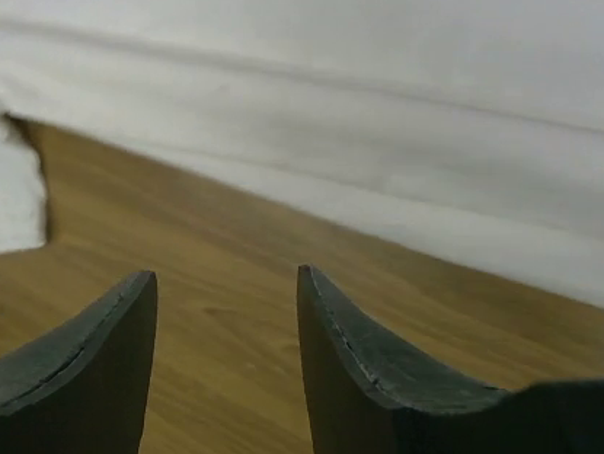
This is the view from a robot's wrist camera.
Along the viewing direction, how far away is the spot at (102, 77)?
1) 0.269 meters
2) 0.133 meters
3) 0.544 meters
1) 0.269 meters
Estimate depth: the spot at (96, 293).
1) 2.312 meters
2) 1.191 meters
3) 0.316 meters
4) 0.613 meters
3) 0.316 meters
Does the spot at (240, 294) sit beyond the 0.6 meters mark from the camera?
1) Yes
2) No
2) No
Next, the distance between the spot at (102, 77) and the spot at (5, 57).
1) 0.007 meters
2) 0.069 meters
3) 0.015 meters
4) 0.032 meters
2) 0.069 meters
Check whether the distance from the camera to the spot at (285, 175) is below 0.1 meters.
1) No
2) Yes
1) No
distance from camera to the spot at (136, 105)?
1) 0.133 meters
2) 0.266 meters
2) 0.266 meters
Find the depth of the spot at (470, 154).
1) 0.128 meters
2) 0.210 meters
2) 0.210 meters
